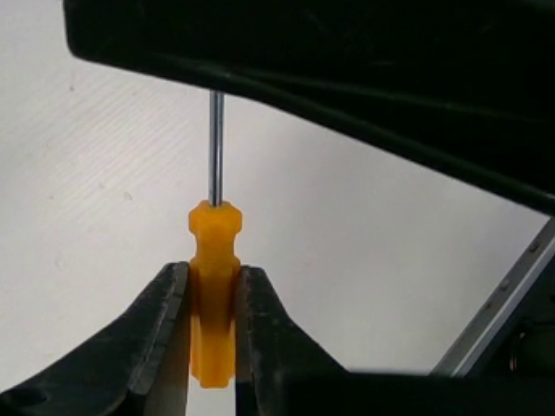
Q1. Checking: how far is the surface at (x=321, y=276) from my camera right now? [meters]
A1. 0.406

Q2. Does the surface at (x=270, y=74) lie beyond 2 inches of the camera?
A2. Yes

